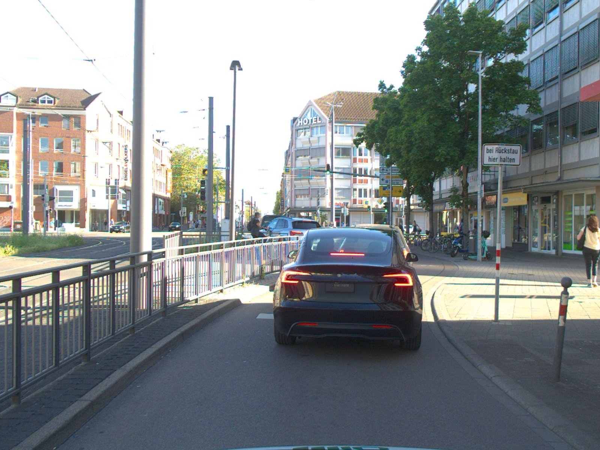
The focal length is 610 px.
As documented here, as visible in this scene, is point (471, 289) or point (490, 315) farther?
point (471, 289)

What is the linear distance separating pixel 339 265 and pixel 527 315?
4.70 metres

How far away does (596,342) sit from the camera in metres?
7.75

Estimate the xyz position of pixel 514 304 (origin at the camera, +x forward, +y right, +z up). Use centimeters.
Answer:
(1138, 405, -142)

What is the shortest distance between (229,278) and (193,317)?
10.3 feet

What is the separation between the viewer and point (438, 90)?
2763 centimetres

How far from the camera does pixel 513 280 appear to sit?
16.3m

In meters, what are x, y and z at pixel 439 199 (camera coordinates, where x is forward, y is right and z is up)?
(44.15, 10.18, 1.80)

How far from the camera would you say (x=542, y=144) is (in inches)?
1226

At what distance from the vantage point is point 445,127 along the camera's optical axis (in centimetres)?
2861

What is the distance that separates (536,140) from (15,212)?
198 feet

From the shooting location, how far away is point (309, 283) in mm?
6948

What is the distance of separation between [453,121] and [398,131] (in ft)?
9.01

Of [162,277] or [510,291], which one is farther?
[510,291]

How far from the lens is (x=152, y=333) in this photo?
24.5 ft

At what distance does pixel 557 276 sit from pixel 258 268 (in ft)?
31.6

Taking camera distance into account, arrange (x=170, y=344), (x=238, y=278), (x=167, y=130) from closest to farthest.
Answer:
(x=170, y=344), (x=238, y=278), (x=167, y=130)

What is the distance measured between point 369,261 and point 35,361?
3538 mm

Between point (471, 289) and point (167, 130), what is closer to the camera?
point (471, 289)

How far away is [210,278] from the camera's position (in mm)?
10936

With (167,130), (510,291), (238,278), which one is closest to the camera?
(238,278)

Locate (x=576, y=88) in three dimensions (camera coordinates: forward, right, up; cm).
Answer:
(2772, 1278, 602)

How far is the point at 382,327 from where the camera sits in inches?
268
